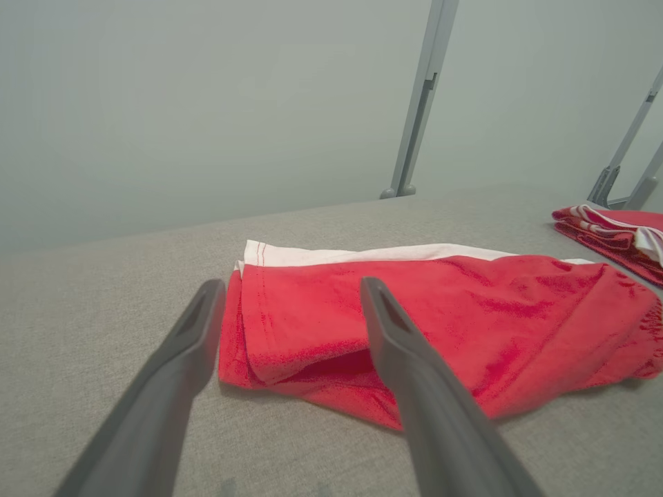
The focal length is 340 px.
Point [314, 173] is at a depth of 73.6 cm.
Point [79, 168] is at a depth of 50.6 cm.
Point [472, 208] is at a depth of 49.2 cm.
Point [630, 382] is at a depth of 26.1 cm.
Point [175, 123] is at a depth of 54.5 cm.
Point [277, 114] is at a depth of 62.7 cm.
